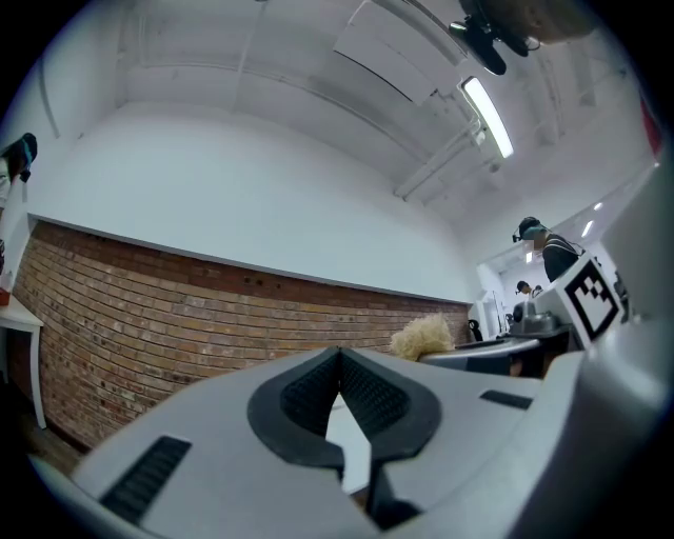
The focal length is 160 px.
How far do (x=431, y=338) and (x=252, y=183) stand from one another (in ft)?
4.271

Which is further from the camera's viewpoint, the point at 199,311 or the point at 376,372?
the point at 199,311

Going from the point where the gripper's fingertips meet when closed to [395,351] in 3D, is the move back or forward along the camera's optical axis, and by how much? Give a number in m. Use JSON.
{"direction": "forward", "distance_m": 0.026}

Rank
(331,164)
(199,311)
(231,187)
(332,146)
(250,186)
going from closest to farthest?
(199,311)
(231,187)
(250,186)
(331,164)
(332,146)

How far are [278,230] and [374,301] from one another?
3.098ft

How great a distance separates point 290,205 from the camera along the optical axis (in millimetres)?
1081

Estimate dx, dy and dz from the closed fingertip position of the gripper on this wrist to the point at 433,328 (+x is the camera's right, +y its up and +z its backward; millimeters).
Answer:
(80, -2, -18)

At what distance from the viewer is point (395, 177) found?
84.69 inches

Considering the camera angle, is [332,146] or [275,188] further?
[332,146]

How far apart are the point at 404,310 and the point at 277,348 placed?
121.1 centimetres

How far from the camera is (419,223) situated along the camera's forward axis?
6.799 ft

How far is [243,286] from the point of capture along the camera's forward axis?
2.853 ft

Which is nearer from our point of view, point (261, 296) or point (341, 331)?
point (261, 296)

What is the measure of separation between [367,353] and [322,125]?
2260 millimetres

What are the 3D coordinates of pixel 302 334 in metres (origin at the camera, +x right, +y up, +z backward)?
(-0.219, -0.410, -0.946)

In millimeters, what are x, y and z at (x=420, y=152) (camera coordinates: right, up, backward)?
(1209, 1710, -1855)

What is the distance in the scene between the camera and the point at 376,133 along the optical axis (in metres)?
1.599

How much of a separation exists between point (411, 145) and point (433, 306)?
86.92 inches

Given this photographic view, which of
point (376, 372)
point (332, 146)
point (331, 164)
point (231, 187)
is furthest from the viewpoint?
point (332, 146)

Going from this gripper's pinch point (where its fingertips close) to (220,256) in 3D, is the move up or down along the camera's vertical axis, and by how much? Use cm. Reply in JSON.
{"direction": "up", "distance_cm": 12.2}

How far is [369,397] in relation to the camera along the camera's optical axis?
2.78 inches

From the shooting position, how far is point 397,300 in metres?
1.480

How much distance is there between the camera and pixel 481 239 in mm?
2409

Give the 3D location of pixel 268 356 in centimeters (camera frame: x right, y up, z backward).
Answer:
(-39.5, -49.6, -79.6)

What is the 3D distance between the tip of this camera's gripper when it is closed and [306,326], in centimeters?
94.5

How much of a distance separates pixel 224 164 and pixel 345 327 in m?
1.526

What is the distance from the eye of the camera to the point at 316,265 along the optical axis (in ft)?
3.321
